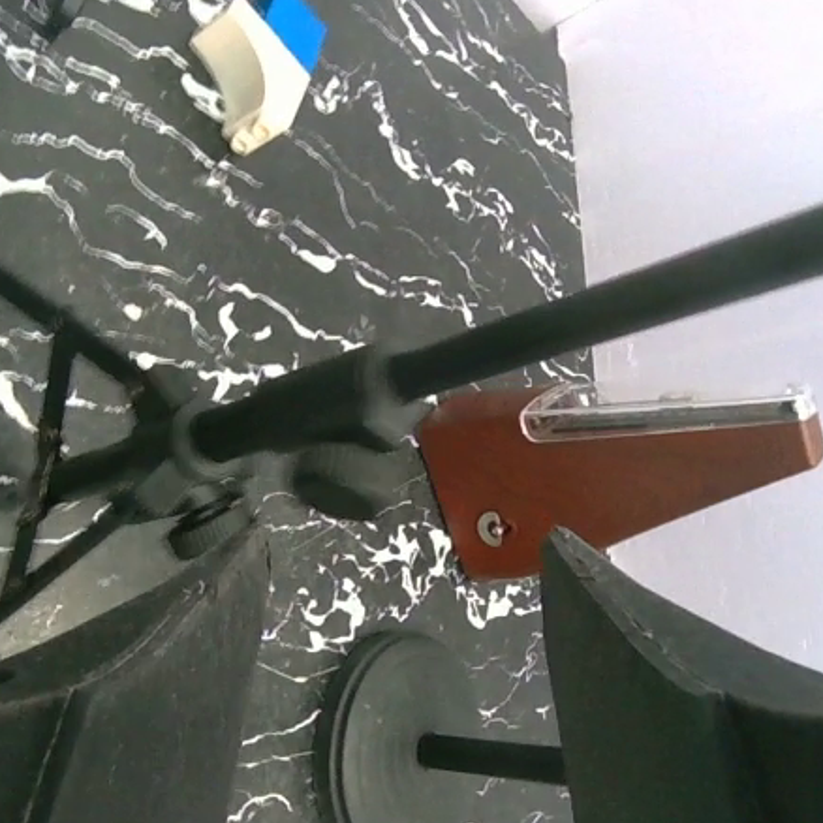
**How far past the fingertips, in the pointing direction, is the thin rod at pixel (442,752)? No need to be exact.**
4 cm

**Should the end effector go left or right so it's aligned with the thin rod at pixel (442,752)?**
Right

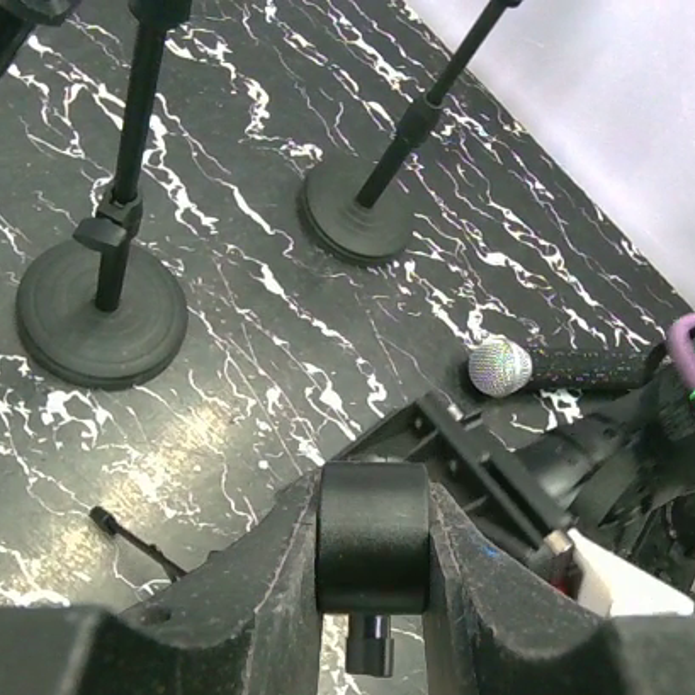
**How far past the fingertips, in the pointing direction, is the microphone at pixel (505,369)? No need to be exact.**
31 cm

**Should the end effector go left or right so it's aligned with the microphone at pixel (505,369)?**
Right

